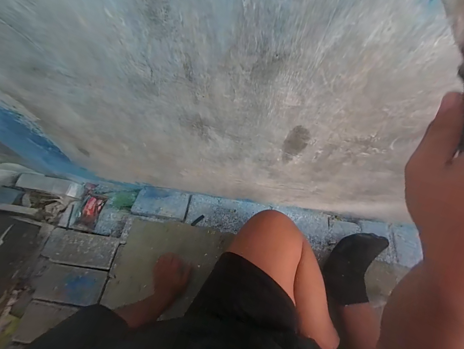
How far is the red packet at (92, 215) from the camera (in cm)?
82.9
